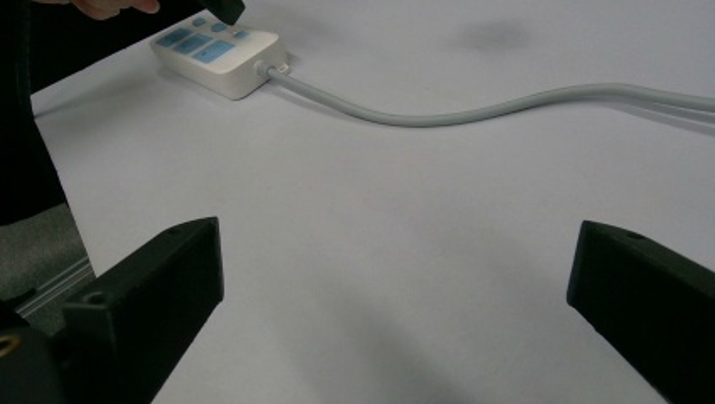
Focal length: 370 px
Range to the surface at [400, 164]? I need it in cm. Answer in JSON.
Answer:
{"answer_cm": 23.4}
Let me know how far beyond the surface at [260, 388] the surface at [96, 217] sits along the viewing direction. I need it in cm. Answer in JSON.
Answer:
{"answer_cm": 10.5}
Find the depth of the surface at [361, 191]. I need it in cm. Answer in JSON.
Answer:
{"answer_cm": 22.7}
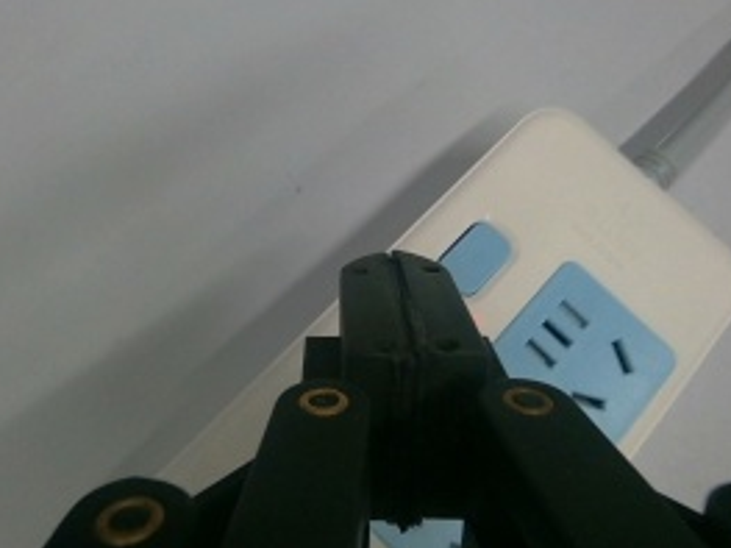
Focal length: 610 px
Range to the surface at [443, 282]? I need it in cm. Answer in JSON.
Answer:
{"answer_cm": 9.6}
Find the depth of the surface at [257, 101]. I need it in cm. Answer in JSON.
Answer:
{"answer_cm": 17.8}
